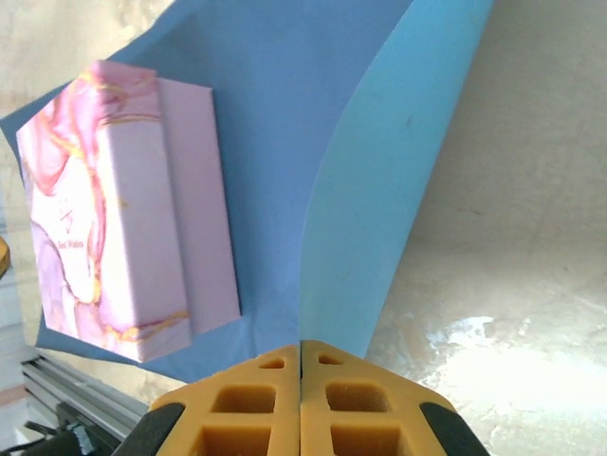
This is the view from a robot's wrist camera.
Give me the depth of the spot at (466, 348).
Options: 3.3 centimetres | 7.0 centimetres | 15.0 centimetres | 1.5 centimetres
15.0 centimetres
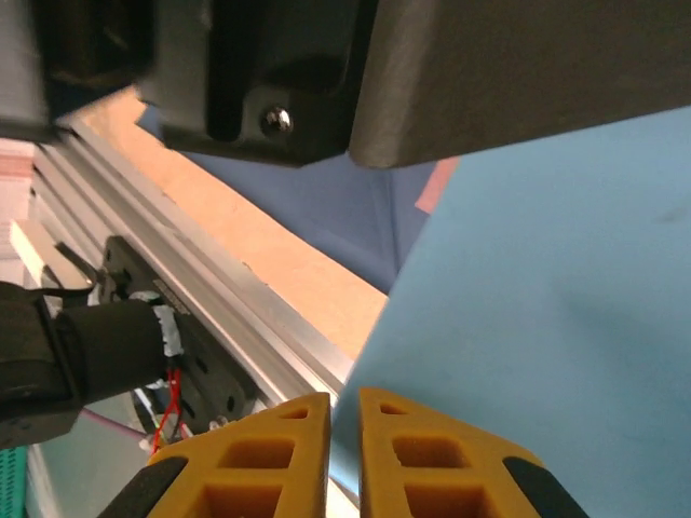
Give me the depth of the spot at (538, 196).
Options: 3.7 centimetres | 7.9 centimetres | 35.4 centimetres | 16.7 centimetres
7.9 centimetres
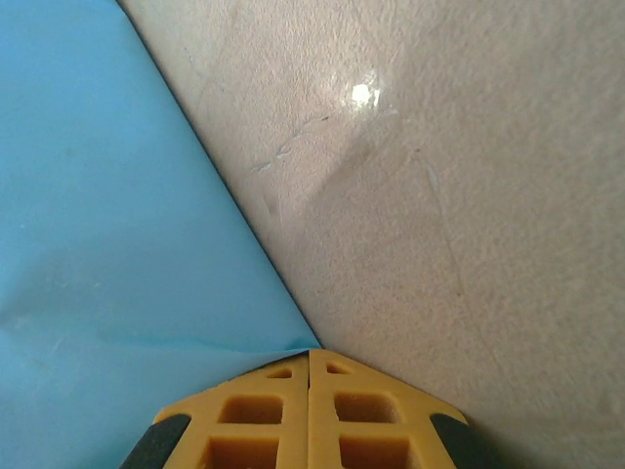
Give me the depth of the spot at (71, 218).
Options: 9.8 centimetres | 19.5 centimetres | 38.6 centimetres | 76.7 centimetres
9.8 centimetres
